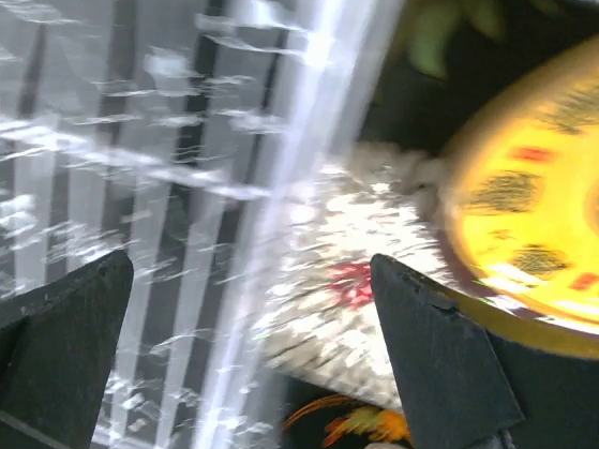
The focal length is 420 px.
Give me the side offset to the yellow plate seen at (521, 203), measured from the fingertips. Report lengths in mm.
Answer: Maybe 92mm right.
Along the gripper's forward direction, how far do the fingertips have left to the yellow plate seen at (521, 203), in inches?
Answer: 0.5in forward.
